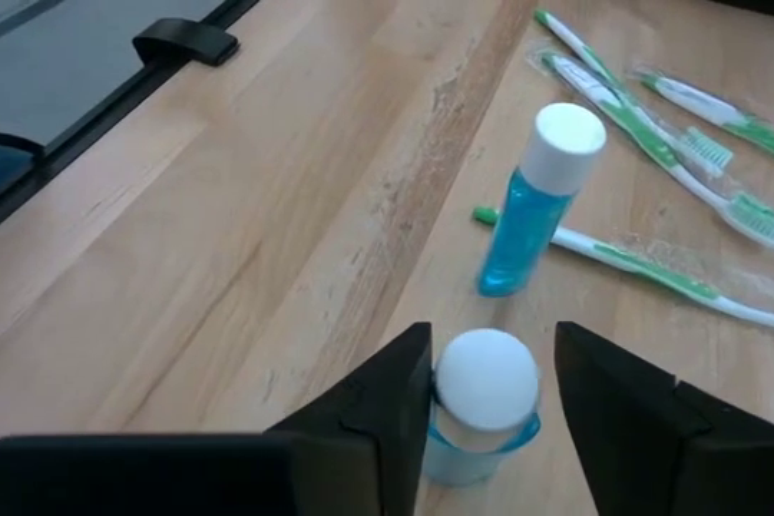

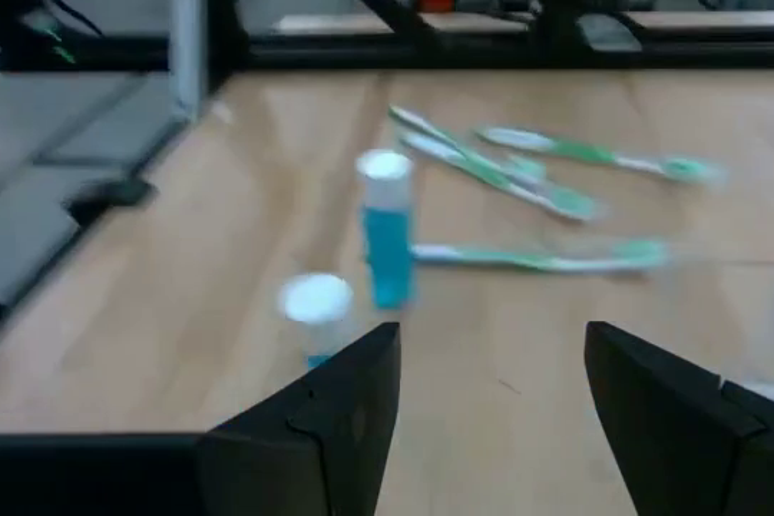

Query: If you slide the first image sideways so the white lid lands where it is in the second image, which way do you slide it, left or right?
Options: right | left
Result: left
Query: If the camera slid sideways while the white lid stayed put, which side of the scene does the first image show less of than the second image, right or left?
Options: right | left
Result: right
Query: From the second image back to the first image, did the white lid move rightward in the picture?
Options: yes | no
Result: yes
